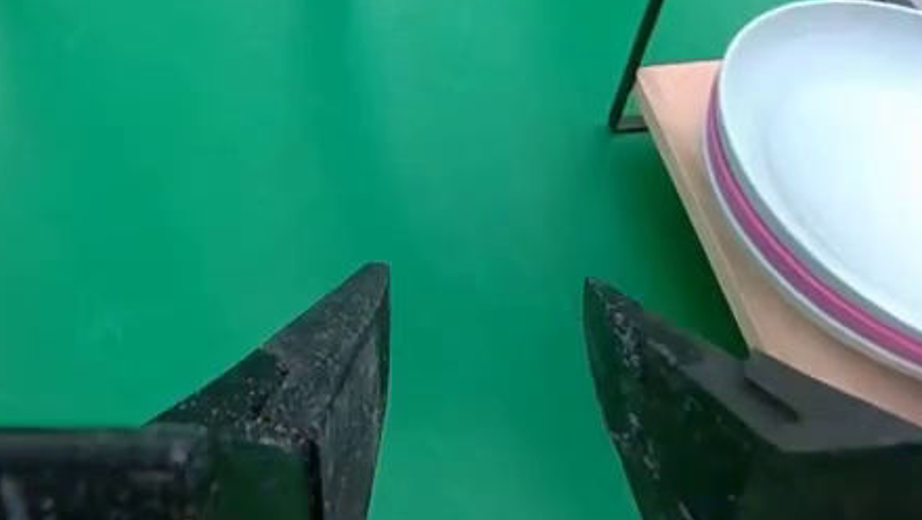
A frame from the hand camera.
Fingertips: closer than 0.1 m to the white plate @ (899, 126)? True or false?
false
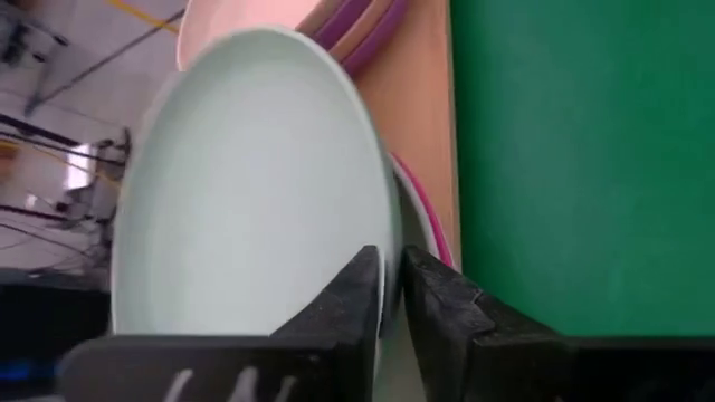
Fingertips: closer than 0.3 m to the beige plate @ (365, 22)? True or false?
true
